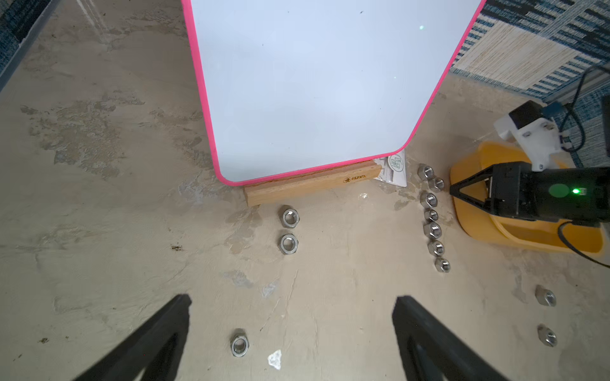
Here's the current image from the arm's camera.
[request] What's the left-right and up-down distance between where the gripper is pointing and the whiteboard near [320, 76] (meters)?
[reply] right 0.022 meters / up 0.083 meters
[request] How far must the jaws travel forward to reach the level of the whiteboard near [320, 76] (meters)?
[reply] about 0.157 meters
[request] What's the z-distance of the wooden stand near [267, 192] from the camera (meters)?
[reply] about 0.244 meters
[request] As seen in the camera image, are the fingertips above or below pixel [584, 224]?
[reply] below
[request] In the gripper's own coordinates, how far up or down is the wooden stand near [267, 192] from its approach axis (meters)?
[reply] down 0.029 meters
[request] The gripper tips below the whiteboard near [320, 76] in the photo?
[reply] yes
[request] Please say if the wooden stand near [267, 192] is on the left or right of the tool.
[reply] left
